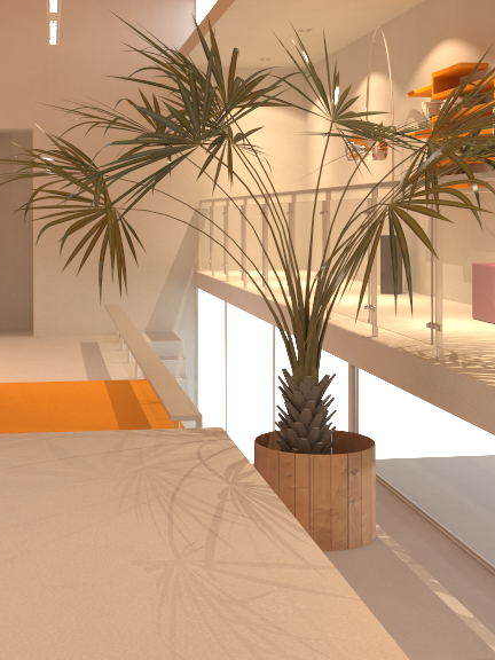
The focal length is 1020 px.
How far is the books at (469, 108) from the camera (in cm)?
781.3
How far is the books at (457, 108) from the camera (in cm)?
781.5
